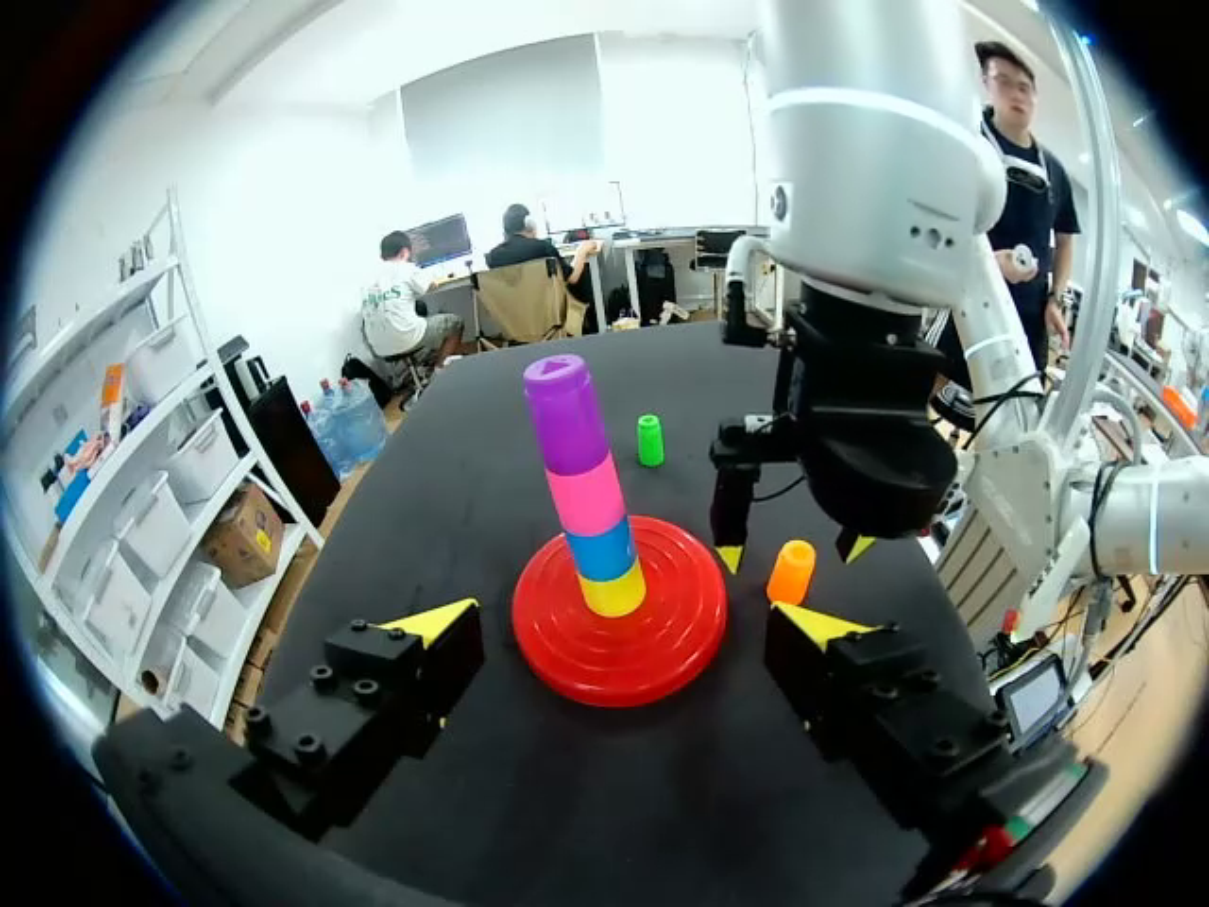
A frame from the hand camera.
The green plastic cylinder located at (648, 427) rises 51 mm from the table.
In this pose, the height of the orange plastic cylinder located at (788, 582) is 54 mm.
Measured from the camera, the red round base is 249 mm away.
